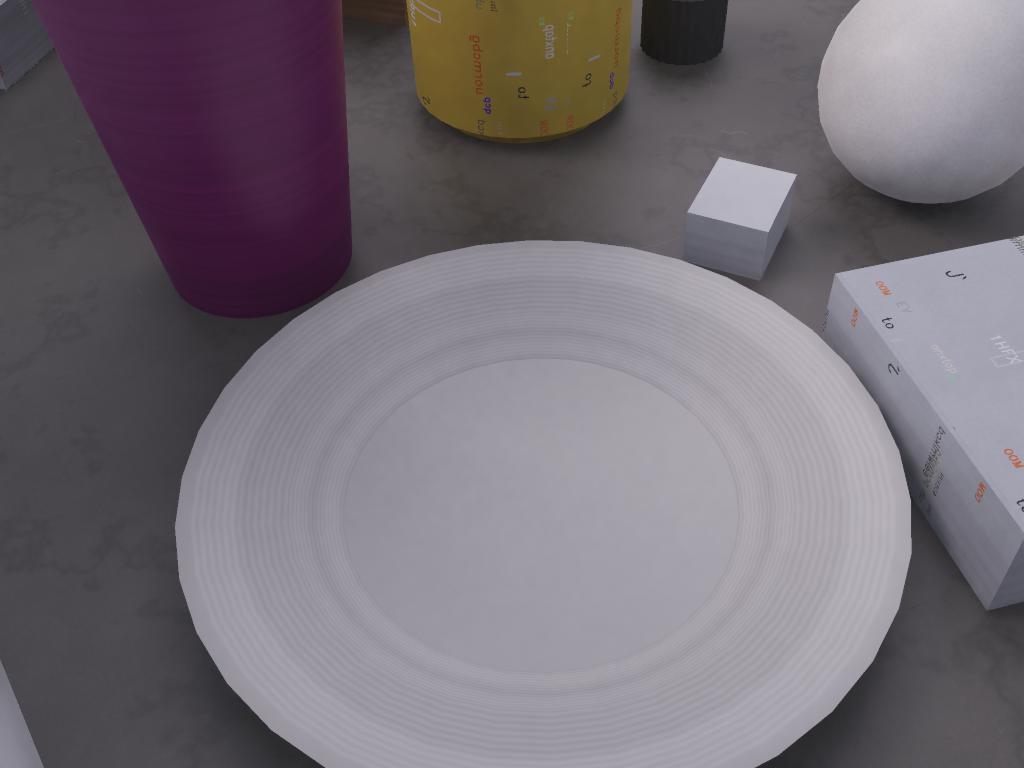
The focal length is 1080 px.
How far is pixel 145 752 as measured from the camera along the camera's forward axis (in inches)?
8.42

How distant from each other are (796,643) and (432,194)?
18.8 cm

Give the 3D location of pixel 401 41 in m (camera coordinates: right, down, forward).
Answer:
(-0.042, -0.130, 0.409)

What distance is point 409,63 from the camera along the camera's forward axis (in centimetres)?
39.8

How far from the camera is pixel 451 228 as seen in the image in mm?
328

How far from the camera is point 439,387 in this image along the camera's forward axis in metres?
0.276

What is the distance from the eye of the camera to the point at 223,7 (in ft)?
0.754

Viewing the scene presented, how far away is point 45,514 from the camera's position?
0.256 metres

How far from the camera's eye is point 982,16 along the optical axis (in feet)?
0.918

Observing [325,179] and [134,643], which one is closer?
[134,643]

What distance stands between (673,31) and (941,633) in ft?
0.780

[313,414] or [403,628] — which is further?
[313,414]

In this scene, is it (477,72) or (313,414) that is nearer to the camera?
(313,414)

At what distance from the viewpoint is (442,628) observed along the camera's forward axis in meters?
0.226

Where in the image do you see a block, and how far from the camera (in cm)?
(738, 218), 29.8 cm

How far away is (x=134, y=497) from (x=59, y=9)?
11.1 centimetres

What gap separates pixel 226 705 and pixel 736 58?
288 millimetres

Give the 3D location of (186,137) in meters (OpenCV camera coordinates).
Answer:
(-0.076, -0.058, 0.252)
